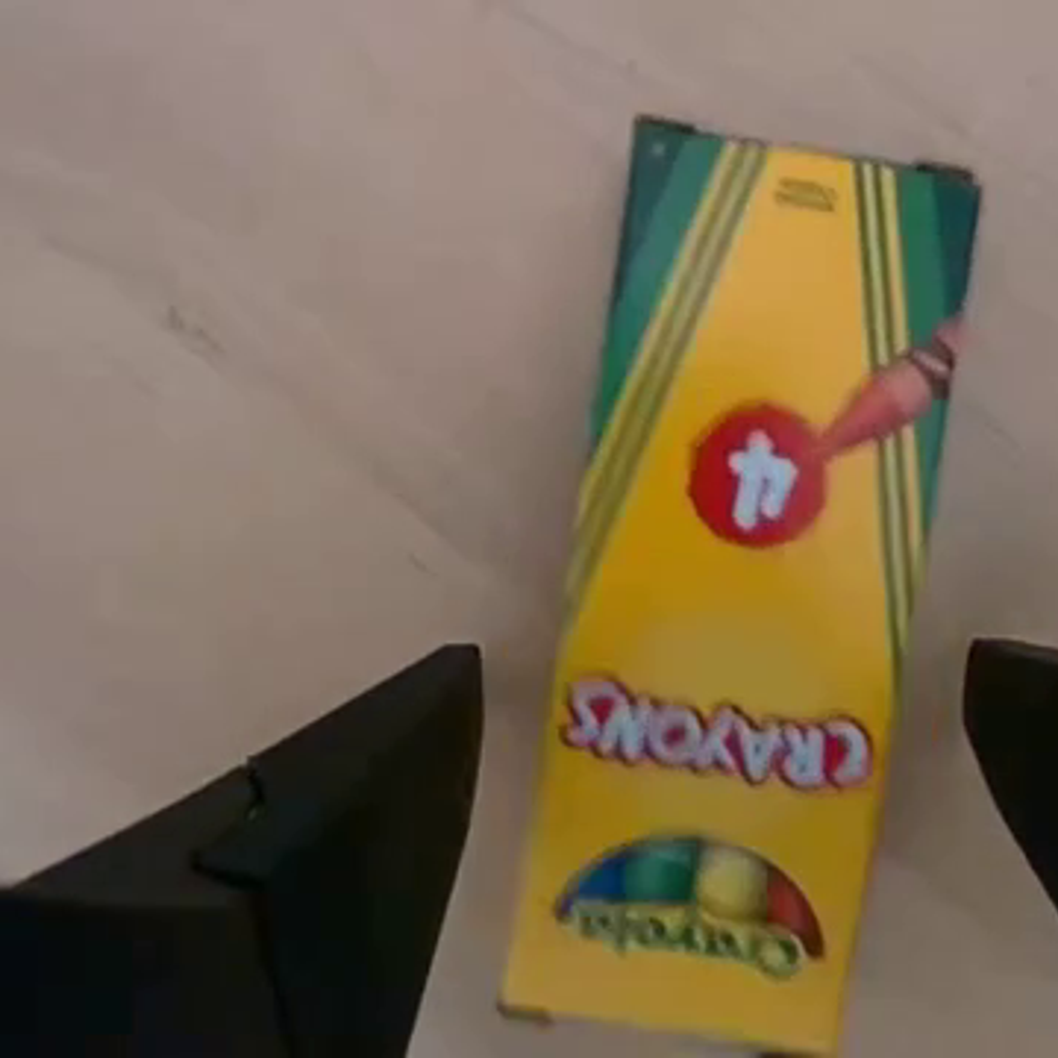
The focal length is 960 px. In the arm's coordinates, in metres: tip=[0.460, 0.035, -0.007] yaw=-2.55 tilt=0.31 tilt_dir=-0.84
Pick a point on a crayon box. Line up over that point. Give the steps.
Crayon box: at (756, 574)
Going straight down, the gripper lands at: (738, 688)
Gap right in the picture ≈ 0.001 m
Gap up in the picture ≈ 0.014 m
Picture right, in the arm's axes = (cos(yaw), sin(yaw)) = (cos(-2.55), sin(-2.55)) = (-0.830, -0.558)
Picture up, in the arm's axes = (-sin(yaw), cos(yaw)) = (0.558, -0.830)
Move = gap right × picture right + gap up × picture up = 0.001 × (-0.830, -0.558) + 0.014 × (0.558, -0.830) = (0.007, -0.012) m
New position = tip + move = (0.460, 0.035) + (0.007, -0.012) = (0.467, 0.023) m
Length of the move = √(0.007² + (-0.012)²) = 0.014 m
Lined up before the move (within 0.02 m)? 0.014 < 0.02, so yes
